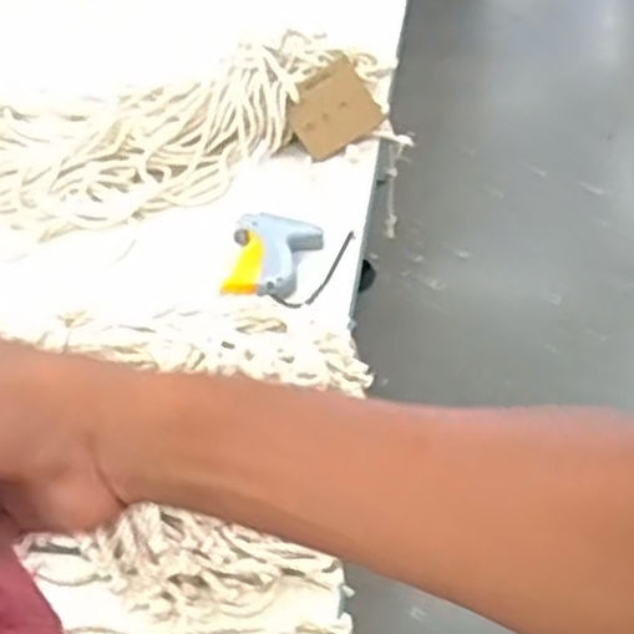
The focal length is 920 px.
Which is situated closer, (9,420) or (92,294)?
(9,420)

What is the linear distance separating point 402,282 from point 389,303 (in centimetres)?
8.7

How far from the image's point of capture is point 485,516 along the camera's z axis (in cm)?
30.0

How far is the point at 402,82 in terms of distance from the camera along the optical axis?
243.7 cm

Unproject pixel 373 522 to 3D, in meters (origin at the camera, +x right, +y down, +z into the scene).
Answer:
(0.019, 0.071, 0.312)

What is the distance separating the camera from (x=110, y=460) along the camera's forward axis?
324 millimetres

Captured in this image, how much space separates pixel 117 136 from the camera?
3.517 feet

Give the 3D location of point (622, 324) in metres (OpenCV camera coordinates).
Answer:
(0.643, 0.016, 1.925)

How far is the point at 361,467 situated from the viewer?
310 mm

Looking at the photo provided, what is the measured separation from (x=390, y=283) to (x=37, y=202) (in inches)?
43.28

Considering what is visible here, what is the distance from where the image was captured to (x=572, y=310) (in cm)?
194.4

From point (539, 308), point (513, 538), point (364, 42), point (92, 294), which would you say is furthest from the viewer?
point (539, 308)

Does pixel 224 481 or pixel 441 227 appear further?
pixel 441 227

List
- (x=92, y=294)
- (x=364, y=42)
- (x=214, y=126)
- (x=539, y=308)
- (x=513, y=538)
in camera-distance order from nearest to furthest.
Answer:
(x=513, y=538) < (x=92, y=294) < (x=214, y=126) < (x=364, y=42) < (x=539, y=308)

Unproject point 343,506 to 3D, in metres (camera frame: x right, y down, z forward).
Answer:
(0.009, 0.065, 0.313)

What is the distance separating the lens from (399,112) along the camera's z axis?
2397 millimetres

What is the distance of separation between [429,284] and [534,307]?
23.5 centimetres

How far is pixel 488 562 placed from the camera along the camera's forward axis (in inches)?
11.93

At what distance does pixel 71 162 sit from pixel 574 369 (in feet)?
3.838

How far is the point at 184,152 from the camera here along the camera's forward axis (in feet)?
3.495

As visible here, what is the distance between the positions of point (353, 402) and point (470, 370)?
61.39 inches

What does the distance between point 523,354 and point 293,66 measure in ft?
3.231

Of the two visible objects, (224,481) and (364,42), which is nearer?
(224,481)
